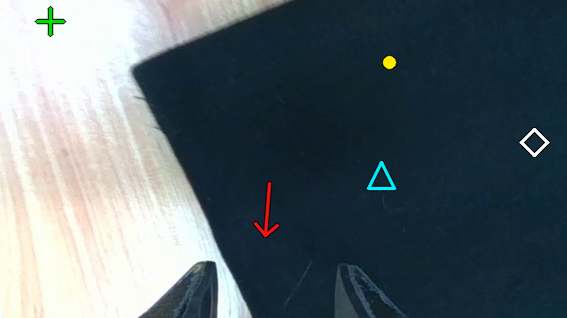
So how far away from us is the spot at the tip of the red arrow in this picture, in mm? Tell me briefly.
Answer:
Roughly 202mm from the viewpoint.
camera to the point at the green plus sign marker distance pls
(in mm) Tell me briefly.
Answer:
Somewhere near 180mm.
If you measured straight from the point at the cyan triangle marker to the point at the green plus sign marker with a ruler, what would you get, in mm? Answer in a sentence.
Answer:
That's roughly 111mm.
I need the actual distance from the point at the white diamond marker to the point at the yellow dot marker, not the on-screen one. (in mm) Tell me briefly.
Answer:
Best guess: 57mm.
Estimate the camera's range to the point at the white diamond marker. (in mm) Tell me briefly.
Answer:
Roughly 206mm.
